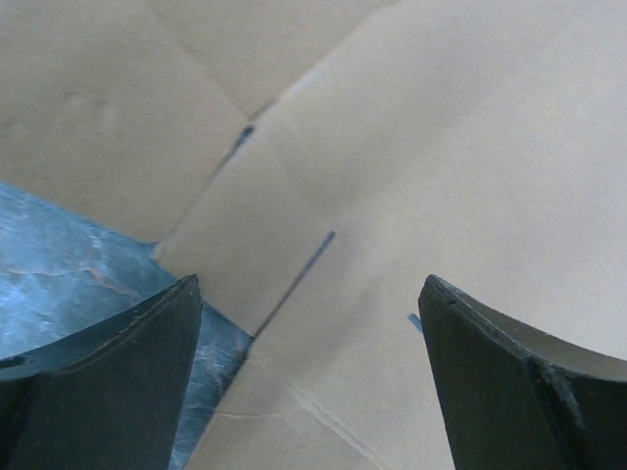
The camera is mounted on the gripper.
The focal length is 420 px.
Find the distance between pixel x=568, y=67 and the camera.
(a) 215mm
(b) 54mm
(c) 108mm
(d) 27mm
(a) 215mm
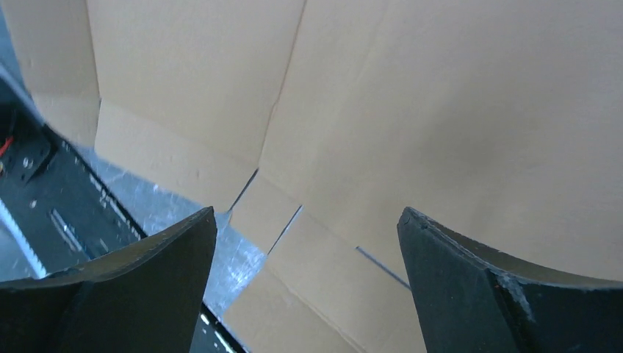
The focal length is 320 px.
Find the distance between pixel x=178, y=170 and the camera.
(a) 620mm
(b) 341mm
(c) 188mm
(b) 341mm
